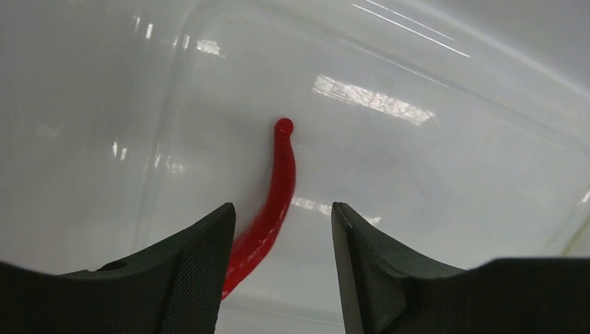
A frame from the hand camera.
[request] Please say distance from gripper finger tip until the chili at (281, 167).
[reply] Around 1.5 inches, I'd say.
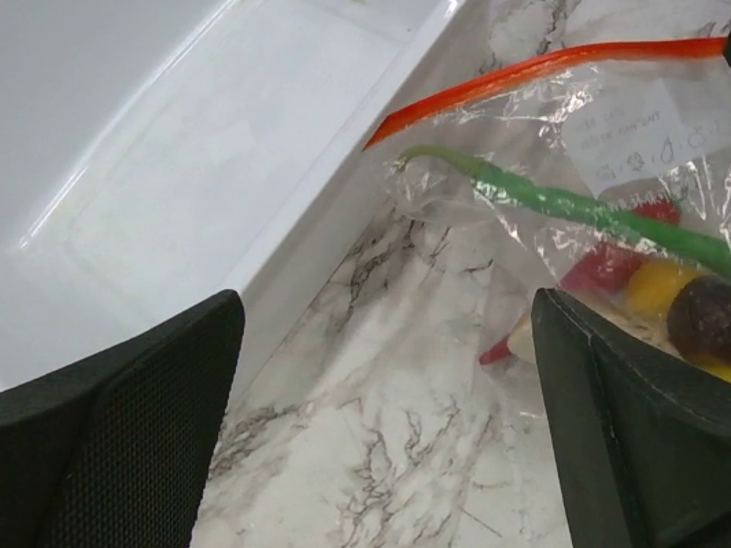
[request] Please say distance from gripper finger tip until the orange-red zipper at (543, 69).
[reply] Around 9.8 inches, I'd say.
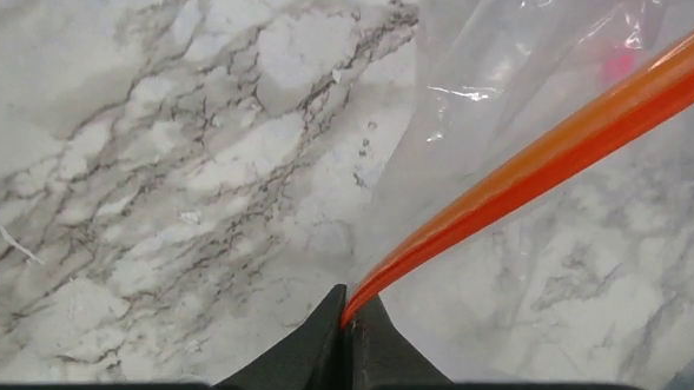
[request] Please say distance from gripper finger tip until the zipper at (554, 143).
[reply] Around 3.0 inches, I'd say.
